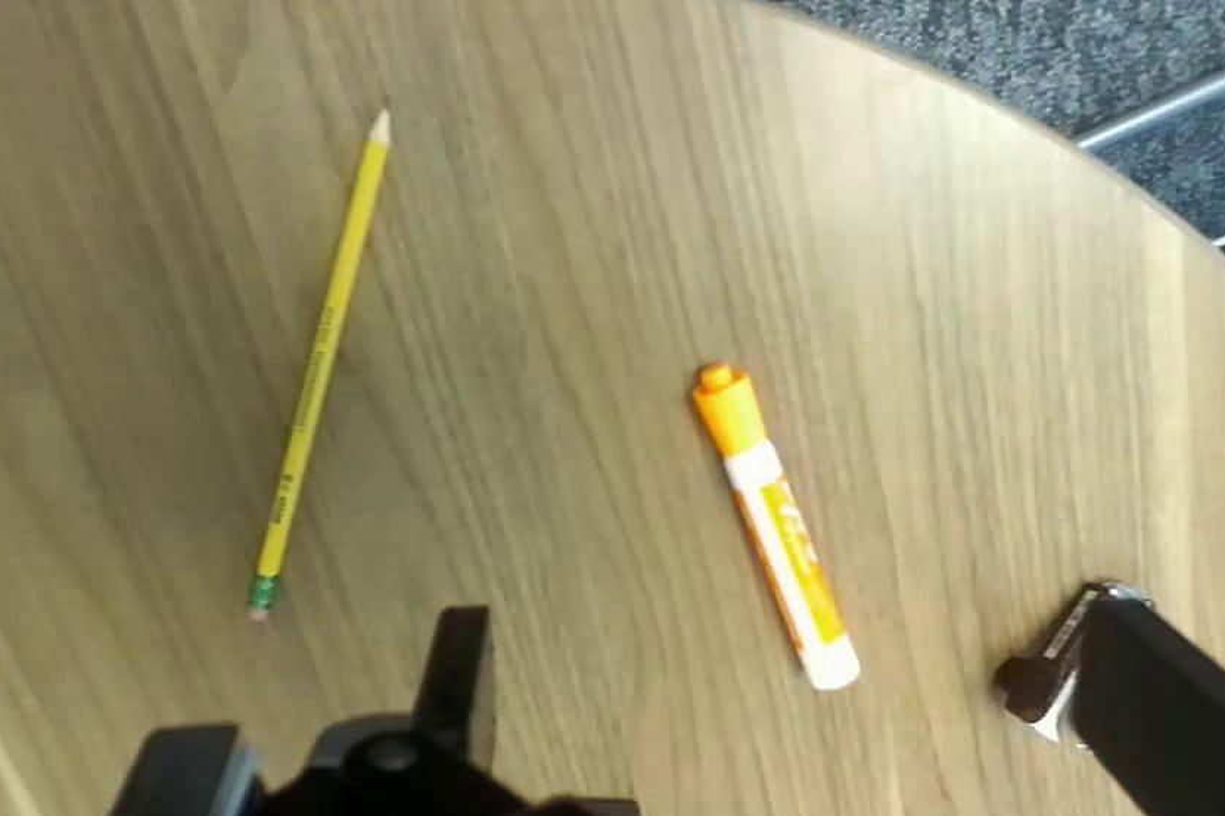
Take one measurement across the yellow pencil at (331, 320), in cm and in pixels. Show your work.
True span ≈ 18.8 cm
Edge pixels: (255, 618), (386, 109)
Span in pixels = √((386 − 255)² + (618 − 109)²) = 526 px
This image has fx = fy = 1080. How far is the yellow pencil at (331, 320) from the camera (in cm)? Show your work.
Distance from the camera = focal length × true span ÷ span in pixels = 1080 × 18.8 ÷ 526 = 38.6 cm
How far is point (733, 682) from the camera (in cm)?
40.5
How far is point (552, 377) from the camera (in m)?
0.37
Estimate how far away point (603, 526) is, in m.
0.39
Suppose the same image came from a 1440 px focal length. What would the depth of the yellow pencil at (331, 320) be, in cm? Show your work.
Distance from the camera = focal length × true span ÷ span in pixels = 1440 × 18.8 ÷ 526 = 51.5 cm
